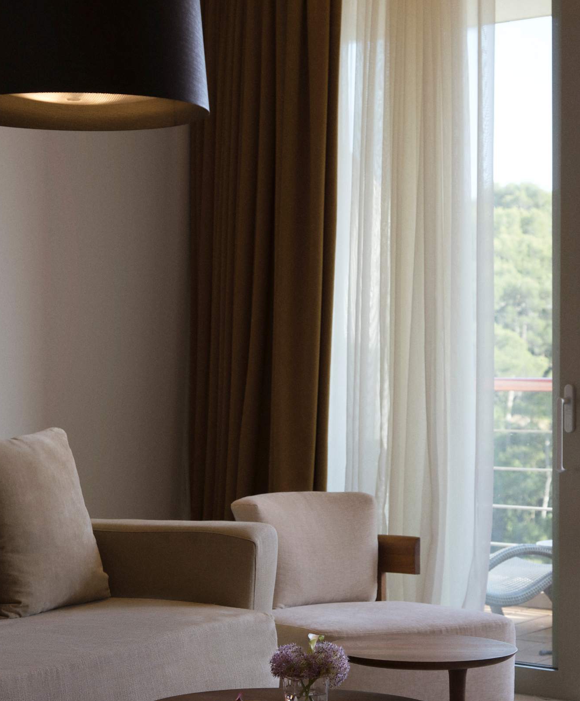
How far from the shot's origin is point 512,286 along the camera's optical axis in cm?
415

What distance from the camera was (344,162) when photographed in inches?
177

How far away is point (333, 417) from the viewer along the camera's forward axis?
4.47 metres

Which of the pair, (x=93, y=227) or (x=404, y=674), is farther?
(x=93, y=227)

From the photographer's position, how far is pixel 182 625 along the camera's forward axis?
2777 millimetres

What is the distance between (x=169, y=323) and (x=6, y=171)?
107cm

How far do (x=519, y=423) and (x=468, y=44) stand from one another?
1472 mm

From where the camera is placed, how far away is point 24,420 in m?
4.12

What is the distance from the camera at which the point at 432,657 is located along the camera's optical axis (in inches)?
102

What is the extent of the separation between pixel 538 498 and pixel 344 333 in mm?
1044

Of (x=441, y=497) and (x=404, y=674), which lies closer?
(x=404, y=674)

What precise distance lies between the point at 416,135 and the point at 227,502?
1.74 meters

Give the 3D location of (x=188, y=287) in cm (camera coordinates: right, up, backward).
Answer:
(-47, 29, -495)

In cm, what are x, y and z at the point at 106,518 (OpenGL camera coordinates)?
(-76, -70, -445)

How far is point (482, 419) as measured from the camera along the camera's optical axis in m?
4.01

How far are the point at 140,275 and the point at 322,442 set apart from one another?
109cm

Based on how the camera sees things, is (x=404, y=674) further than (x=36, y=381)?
No

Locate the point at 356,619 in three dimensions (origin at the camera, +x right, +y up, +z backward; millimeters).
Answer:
(209, -842, -3323)

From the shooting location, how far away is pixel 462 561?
407 cm

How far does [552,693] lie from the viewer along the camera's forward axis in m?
3.94

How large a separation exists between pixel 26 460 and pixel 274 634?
872 millimetres
